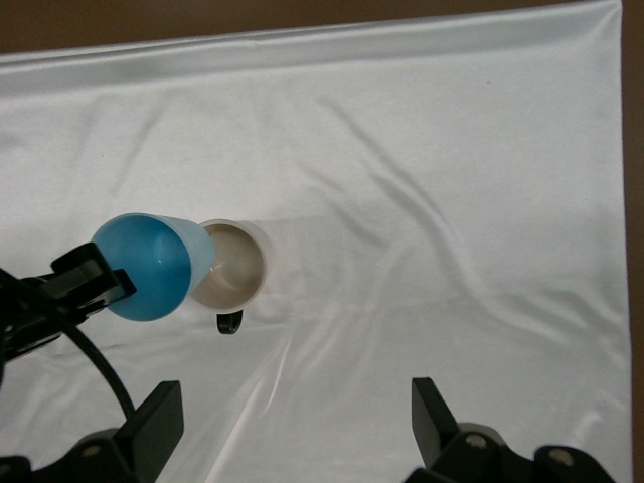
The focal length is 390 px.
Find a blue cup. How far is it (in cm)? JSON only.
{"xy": [166, 254], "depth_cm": 31.4}
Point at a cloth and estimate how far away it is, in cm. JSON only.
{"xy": [426, 165], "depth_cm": 46.1}
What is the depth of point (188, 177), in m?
0.47
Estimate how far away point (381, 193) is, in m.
0.47
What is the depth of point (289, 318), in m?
0.48
